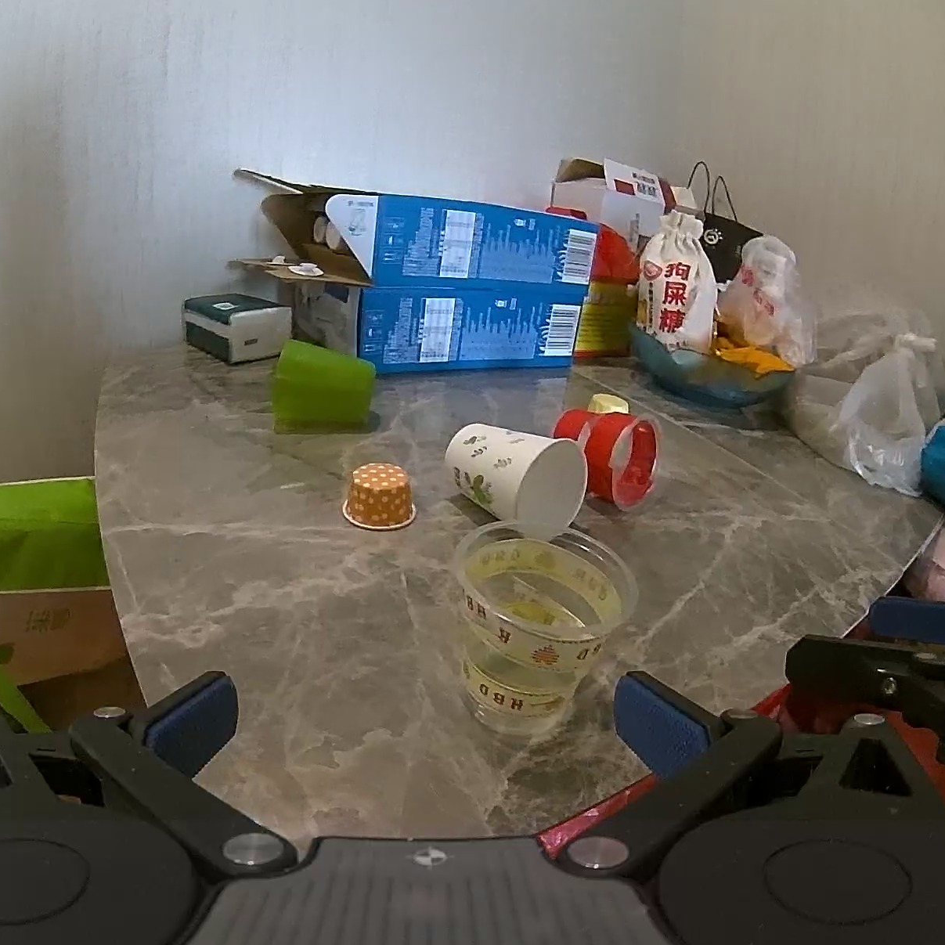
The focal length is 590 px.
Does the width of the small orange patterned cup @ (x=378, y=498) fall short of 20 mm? no
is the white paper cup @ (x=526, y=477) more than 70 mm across no
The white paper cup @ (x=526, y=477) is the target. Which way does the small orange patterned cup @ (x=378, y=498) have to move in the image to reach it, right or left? right
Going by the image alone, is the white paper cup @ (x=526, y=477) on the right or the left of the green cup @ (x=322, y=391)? right
